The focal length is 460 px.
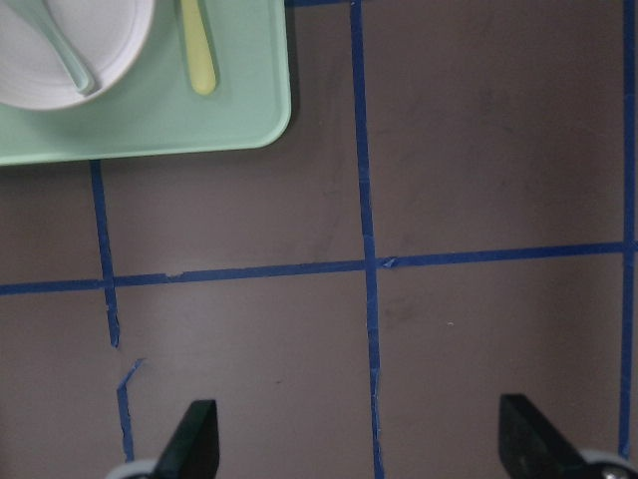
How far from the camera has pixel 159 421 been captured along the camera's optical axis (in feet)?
1.46

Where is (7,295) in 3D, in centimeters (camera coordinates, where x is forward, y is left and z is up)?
(43.1, 29.3, -5.1)

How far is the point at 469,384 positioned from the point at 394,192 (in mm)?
196

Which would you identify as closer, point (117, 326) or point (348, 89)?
point (348, 89)

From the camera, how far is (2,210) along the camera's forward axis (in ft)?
1.38

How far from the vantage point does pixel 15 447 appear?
45.0 centimetres

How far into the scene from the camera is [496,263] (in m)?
0.42

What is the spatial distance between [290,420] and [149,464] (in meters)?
0.15

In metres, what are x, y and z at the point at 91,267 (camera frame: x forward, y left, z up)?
(0.427, 0.212, -0.025)

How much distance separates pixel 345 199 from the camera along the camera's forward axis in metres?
0.42

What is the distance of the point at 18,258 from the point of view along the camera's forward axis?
427 mm

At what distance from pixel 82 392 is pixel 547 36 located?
53.4 centimetres

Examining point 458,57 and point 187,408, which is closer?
point 458,57

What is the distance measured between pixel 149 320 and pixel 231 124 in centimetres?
19.7

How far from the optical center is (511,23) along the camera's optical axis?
1.301 ft

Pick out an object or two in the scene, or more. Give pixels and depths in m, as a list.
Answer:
- tray [200, 131]: 0.409 m
- plate [111, 51]: 0.391 m
- fork [196, 51]: 0.394 m

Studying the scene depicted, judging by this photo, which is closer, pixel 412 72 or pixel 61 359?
pixel 412 72

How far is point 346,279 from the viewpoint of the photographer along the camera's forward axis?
1.399 ft
